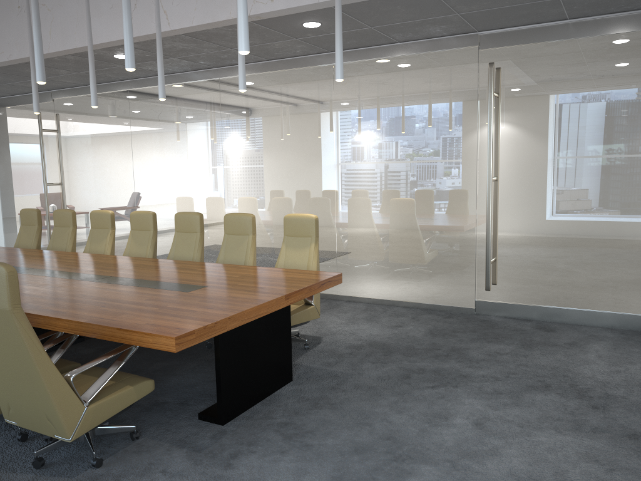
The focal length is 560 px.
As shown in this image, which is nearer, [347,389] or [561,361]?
[347,389]

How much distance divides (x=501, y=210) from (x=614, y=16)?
95.7 inches

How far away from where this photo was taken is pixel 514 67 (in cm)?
662

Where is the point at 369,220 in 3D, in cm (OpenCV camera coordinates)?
(68, -28, 773)

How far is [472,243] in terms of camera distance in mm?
7074

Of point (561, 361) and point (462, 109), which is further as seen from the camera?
point (462, 109)

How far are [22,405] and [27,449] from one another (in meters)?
0.60

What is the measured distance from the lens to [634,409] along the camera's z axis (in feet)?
14.1

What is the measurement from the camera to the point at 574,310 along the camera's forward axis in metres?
6.60

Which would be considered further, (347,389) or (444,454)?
(347,389)

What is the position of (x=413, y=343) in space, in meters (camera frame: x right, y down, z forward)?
(1.01, 1.12, 6.04)

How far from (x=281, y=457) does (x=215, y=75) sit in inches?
257

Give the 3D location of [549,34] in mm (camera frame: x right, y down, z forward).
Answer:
(2628, -2362, 6376)

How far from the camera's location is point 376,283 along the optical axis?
7792 millimetres

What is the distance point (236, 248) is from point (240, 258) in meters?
0.13

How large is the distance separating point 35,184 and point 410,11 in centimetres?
866

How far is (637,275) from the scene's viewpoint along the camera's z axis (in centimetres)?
626

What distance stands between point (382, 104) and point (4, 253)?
17.7 ft

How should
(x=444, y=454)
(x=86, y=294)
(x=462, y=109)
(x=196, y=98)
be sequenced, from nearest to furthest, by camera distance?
(x=444, y=454) → (x=86, y=294) → (x=462, y=109) → (x=196, y=98)

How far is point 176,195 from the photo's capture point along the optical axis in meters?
9.38

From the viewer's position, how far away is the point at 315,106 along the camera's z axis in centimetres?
791

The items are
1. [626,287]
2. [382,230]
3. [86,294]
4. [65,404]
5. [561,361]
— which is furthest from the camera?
[382,230]

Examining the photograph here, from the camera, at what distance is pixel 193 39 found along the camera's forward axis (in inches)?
265
